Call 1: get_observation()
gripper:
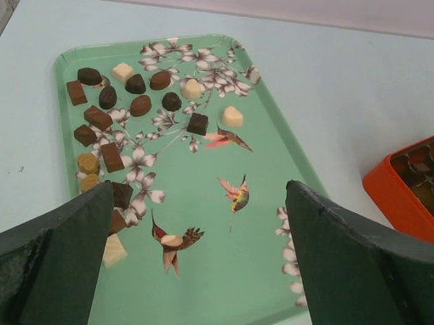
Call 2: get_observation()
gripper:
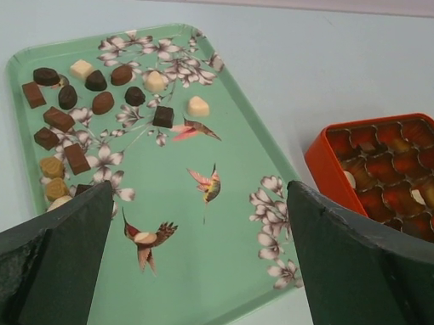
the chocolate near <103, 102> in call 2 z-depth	0.443 metres.
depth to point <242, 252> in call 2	0.381 metres.
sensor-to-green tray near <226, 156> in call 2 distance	0.446 metres.
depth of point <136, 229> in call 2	0.372 metres.
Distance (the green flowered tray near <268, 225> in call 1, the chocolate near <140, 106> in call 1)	0.235 metres.
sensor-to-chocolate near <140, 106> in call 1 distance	0.461 metres.
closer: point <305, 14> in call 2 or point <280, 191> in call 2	Point <280, 191> in call 2.
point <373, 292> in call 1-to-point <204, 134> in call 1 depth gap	0.386 metres.
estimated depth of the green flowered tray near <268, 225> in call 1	0.408 metres.
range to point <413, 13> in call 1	0.667 metres.
